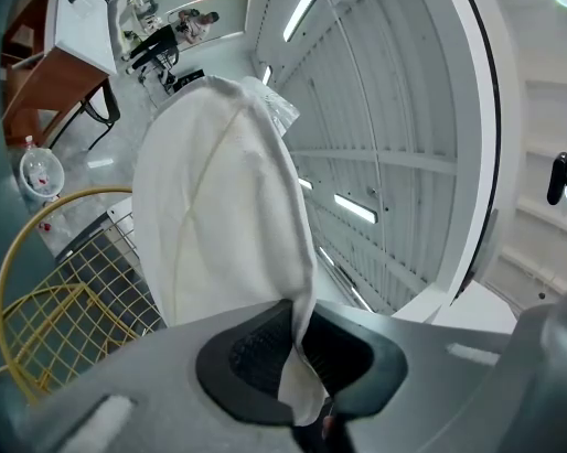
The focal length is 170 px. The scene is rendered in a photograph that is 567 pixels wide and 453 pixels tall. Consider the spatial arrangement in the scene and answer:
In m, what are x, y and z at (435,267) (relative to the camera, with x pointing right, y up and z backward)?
(1.991, -0.564, -1.710)

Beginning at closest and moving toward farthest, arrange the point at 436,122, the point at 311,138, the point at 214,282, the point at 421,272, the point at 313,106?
the point at 214,282
the point at 436,122
the point at 421,272
the point at 313,106
the point at 311,138

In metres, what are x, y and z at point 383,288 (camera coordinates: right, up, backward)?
(2.266, -1.439, -3.359)

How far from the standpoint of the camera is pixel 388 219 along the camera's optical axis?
233.2 centimetres

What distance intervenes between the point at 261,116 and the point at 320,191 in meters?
4.784

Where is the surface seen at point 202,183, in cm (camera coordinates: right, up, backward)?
(-5.8, 3.0, -11.1)

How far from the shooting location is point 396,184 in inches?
73.45

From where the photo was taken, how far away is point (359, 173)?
2.559 m

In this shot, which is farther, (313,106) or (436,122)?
(313,106)

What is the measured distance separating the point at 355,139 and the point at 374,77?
988mm

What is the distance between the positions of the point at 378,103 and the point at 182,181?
225.6 cm

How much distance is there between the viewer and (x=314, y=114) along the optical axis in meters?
2.938

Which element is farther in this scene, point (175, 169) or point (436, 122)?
point (436, 122)

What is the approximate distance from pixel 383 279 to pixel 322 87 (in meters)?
3.929

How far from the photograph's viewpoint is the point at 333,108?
2333 millimetres

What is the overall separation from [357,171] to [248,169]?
9.536 feet

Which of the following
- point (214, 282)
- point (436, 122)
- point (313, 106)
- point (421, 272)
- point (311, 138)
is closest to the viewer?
point (214, 282)

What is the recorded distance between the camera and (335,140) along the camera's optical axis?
9.097 feet

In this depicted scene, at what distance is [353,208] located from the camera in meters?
2.609

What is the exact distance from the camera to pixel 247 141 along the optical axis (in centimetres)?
10.1

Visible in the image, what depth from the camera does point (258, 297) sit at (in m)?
0.100

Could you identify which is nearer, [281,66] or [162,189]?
[162,189]

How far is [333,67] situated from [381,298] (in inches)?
186.69
